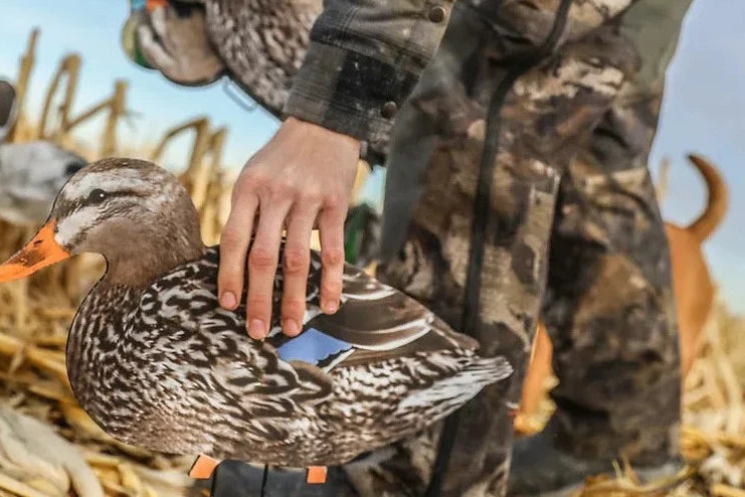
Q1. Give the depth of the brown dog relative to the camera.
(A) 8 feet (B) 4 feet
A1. (A) 8 feet

